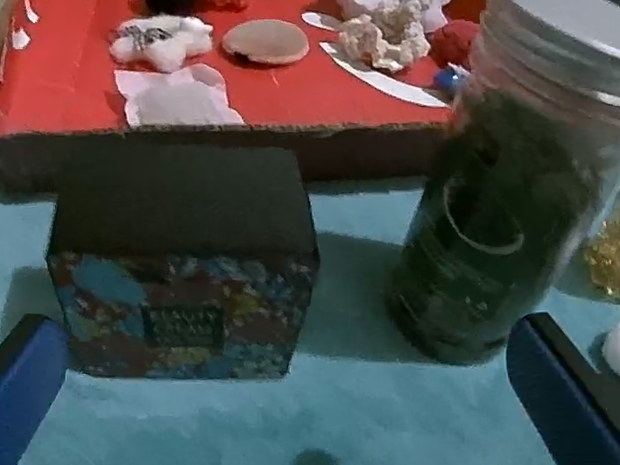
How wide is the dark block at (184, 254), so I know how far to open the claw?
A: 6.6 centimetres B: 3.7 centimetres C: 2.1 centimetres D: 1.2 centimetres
A
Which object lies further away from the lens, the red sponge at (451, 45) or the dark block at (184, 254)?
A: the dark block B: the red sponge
B
